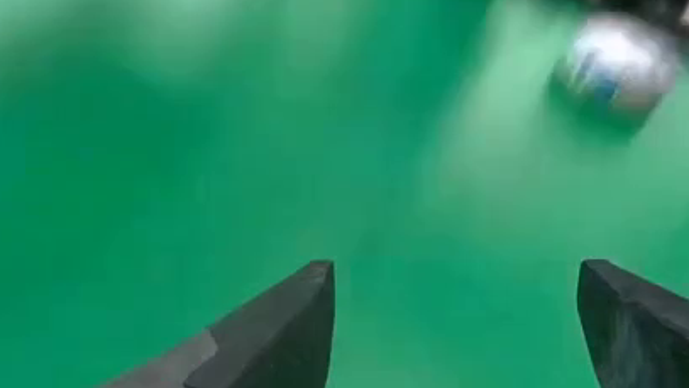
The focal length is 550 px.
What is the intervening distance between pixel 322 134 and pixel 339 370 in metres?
0.139

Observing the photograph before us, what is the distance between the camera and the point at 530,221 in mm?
294

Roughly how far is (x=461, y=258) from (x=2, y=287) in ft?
0.618

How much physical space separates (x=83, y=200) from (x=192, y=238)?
4.9cm

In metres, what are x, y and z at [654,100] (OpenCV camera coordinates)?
(0.226, -0.068, 0.375)

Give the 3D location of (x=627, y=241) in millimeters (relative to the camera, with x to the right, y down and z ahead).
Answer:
(163, 27, 299)

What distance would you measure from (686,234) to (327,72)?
0.807ft

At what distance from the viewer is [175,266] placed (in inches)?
9.21

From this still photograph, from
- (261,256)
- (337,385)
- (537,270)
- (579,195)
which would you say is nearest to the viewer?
(337,385)

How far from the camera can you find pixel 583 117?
380 mm

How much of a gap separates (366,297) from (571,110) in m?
0.237

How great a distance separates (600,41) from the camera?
0.382m

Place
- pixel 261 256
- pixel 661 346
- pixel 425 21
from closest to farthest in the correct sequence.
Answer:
pixel 661 346, pixel 261 256, pixel 425 21

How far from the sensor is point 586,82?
0.378 metres

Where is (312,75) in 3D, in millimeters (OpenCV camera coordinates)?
(-19, -74, 347)

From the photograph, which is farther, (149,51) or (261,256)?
(149,51)

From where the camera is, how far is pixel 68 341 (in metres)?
0.205

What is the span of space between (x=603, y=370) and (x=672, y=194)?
0.305m

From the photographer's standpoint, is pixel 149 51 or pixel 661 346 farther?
pixel 149 51

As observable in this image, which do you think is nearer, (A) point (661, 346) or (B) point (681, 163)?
(A) point (661, 346)

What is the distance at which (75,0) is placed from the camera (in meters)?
0.350

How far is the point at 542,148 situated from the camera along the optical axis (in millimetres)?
344

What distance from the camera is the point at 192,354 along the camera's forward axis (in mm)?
70
